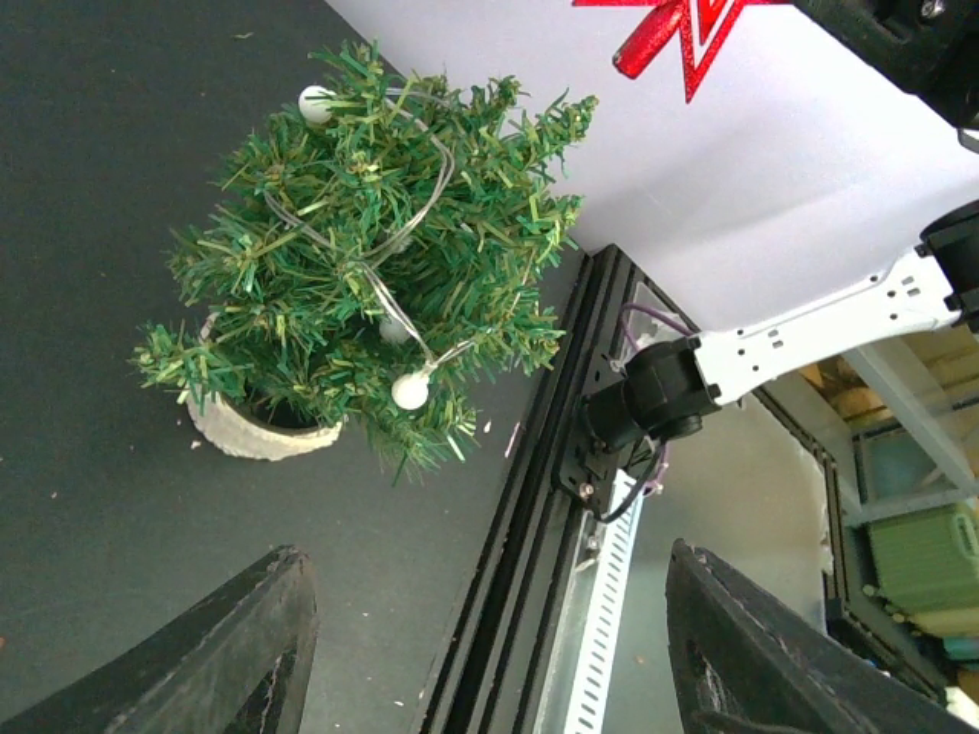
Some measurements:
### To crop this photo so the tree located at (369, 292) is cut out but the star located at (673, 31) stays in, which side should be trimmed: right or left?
left

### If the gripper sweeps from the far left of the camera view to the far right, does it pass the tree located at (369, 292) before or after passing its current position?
before

